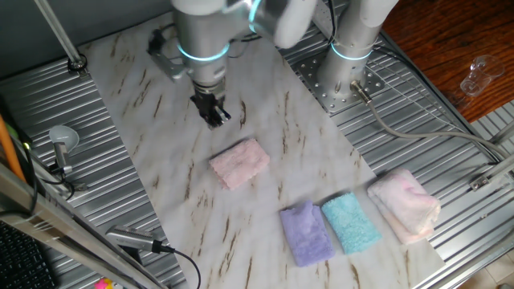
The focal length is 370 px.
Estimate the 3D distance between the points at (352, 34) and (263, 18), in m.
0.41
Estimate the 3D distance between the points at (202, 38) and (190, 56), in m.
0.06
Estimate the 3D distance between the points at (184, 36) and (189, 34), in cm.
1.6
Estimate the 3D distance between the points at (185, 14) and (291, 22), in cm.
18.8
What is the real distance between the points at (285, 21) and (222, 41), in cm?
12.6
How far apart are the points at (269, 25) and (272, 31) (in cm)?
1.3
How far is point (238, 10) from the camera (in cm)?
67.1
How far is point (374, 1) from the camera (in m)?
0.88
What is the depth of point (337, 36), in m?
1.05
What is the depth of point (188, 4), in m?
0.61
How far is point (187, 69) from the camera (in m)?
0.77
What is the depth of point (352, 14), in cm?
96.0
